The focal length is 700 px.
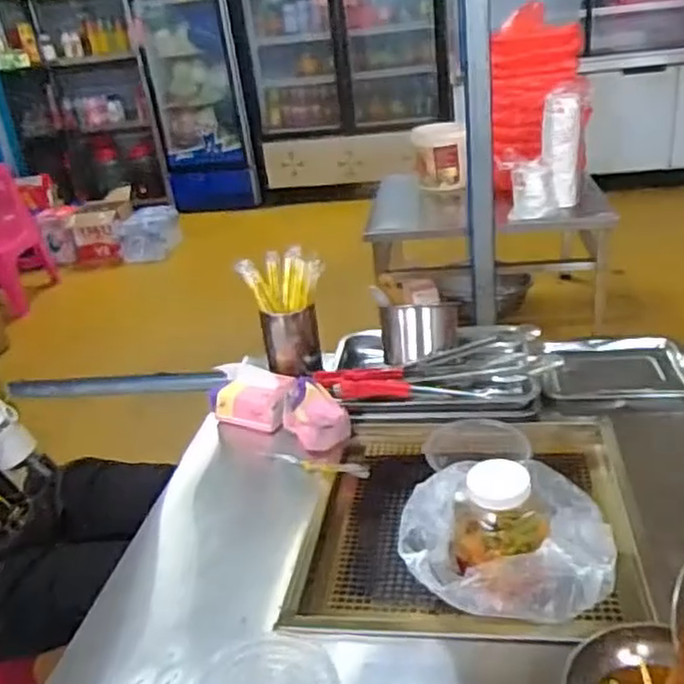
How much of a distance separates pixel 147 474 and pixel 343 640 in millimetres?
612

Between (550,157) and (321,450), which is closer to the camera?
(321,450)

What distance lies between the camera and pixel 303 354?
1.21 m

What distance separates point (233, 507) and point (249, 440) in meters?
0.11

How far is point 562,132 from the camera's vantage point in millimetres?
2055

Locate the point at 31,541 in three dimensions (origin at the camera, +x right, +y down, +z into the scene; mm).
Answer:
(-467, 304, 1085)

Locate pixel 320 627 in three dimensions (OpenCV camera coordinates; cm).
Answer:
(-2.0, 31.2, 76.5)

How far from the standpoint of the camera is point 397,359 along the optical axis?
1.20 m

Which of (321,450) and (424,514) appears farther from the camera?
(321,450)

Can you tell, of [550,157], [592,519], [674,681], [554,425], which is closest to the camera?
[674,681]

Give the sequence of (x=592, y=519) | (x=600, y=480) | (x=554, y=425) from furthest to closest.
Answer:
(x=554, y=425)
(x=600, y=480)
(x=592, y=519)

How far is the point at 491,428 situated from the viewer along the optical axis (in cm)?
99.5

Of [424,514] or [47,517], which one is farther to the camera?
[47,517]

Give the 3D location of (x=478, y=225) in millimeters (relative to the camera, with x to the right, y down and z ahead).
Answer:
(410, -343, 2029)

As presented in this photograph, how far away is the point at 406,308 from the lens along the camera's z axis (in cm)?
118.2

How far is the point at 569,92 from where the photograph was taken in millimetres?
2039

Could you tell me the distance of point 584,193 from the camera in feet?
7.27

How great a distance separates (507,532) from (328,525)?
27.3cm

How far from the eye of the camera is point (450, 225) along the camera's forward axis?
8.416 ft

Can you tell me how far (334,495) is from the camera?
39.36 inches

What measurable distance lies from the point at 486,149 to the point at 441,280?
0.71m

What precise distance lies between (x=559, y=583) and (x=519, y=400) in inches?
15.14

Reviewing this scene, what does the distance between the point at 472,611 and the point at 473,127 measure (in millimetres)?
1450
